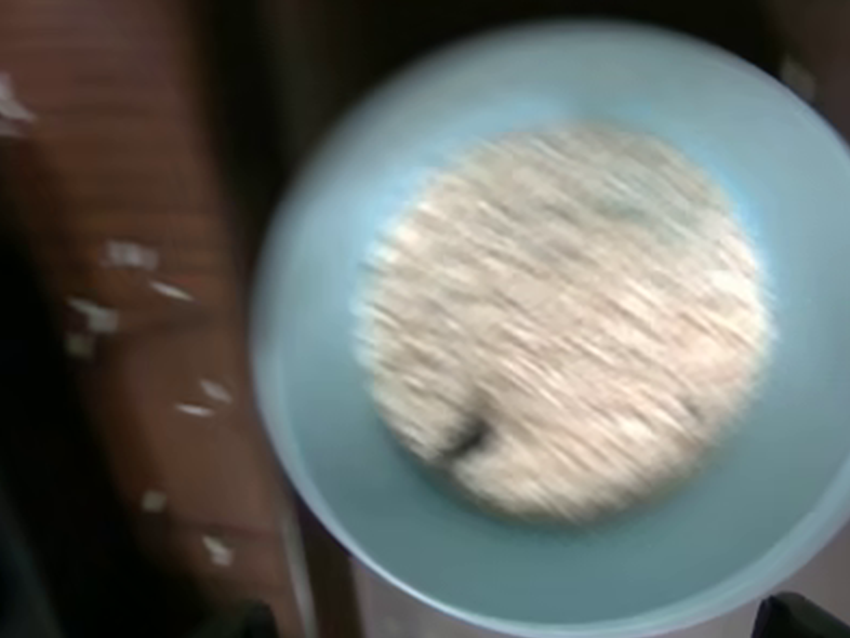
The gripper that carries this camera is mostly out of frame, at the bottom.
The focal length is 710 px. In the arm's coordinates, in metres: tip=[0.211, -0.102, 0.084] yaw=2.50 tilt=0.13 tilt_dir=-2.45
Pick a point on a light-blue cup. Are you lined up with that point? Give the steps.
Light-blue cup: at (634, 576)
Spot straight below the gripper: (504, 412)
Error right in the image ≈ 0.031 m
Error up in the image ≈ -0.033 m
Image right, in the arm's axes = (cos(yaw), sin(yaw)) = (cos(2.50), sin(2.50)) = (-0.801, 0.598)
Image up, in the arm's axes = (-sin(yaw), cos(yaw)) = (-0.598, -0.801)
Move = error right · image right + error up · image up = 0.031 · (-0.801, 0.598) + (-0.033) · (-0.598, -0.801) = (-0.005, 0.045) m
Goal = tip + move = (0.211, -0.102) + (-0.005, 0.045) = (0.206, -0.057) m
Distance to move = √((-0.005)² + 0.045²) = 0.045 m
Lined up (within 0.02 m)? 0.045 ≥ 0.02, so no
